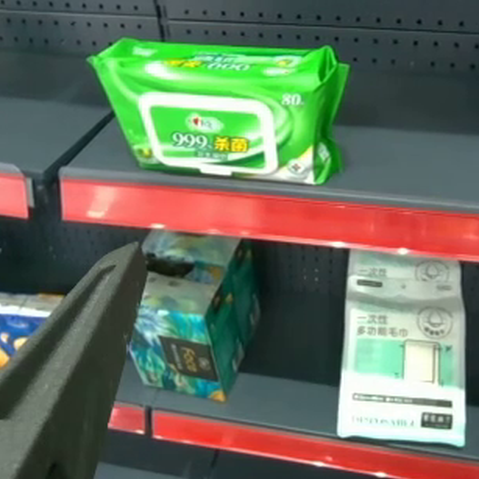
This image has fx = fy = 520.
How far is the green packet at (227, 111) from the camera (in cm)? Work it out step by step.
True size ≈ 17.8 cm
Opposite edges: (112, 107), (334, 116)
Size in the image = √((334 − 112)² + (116 − 107)²) = 222 px
Depth = focal length × true size ÷ size in the image = 520 × 17.8 ÷ 222 = 41.7 cm
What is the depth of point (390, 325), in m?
0.70
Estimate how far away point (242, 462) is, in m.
0.98
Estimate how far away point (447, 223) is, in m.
0.42
